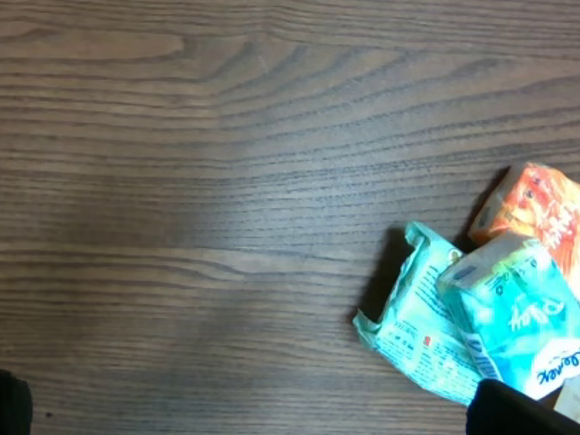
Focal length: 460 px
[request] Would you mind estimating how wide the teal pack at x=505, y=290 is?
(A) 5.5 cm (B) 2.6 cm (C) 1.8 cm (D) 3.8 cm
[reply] A
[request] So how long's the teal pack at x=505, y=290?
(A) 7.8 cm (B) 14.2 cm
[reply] A
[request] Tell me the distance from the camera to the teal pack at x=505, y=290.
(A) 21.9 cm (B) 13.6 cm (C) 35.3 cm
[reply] A
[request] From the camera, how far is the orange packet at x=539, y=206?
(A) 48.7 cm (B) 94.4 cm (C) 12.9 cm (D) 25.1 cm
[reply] D
